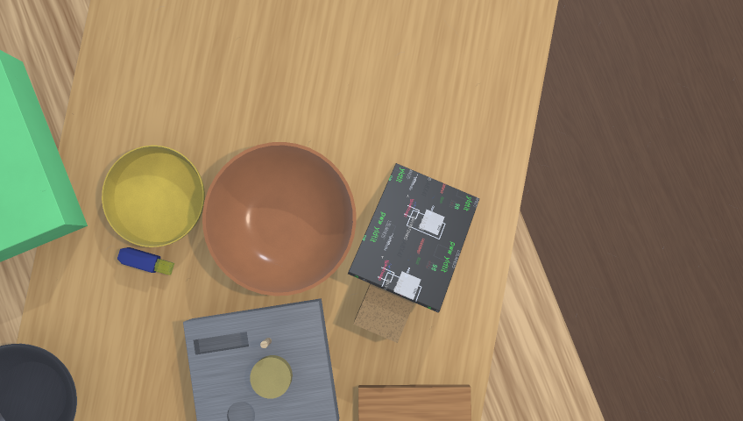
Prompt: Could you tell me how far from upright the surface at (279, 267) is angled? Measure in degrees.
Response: 48 degrees

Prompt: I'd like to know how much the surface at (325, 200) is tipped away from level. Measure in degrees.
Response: 40 degrees

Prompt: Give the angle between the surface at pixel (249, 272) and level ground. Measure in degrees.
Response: 57 degrees

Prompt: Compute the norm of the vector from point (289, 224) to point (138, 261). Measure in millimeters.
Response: 143 millimeters

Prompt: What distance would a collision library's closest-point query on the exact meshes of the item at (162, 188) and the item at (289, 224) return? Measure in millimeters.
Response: 15 millimeters

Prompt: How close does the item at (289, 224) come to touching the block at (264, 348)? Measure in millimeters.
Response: 13 millimeters

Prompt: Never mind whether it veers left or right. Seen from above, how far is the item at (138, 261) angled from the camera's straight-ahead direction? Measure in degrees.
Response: 70 degrees

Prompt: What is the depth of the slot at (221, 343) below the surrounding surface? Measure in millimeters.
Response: 18 millimeters

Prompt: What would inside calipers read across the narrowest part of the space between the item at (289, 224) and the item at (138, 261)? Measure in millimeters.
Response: 52 millimeters

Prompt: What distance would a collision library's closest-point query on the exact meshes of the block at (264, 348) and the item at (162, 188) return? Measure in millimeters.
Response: 72 millimeters

